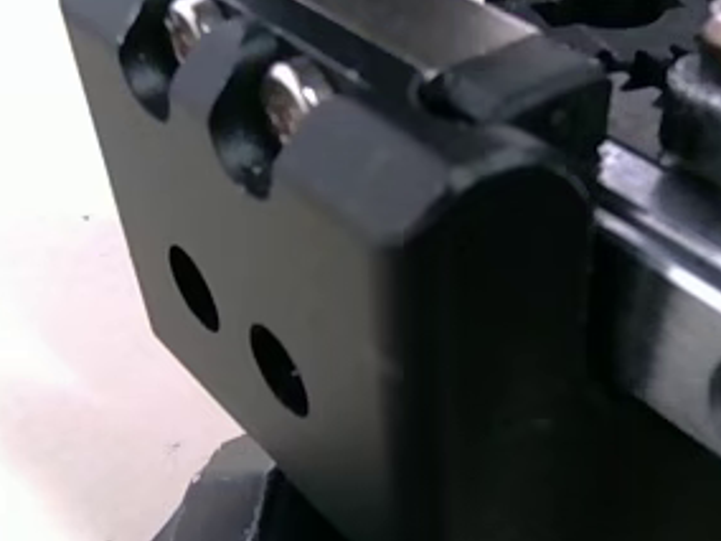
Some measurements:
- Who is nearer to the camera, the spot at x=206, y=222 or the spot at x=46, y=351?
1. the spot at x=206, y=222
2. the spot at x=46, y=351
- 1
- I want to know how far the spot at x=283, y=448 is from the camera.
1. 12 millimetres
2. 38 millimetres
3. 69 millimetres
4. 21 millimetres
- 3
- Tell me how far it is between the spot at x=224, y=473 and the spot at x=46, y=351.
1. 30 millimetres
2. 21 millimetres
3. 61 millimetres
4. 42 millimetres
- 3
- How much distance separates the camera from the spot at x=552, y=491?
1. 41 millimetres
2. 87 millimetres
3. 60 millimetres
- 3
